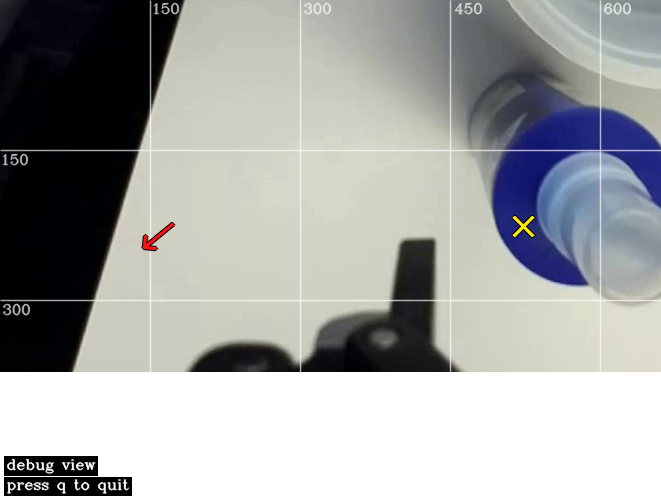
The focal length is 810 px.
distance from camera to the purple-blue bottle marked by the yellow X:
22.0 cm
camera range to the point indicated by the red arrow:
37.9 cm
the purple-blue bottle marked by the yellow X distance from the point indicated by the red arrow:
21.0 cm
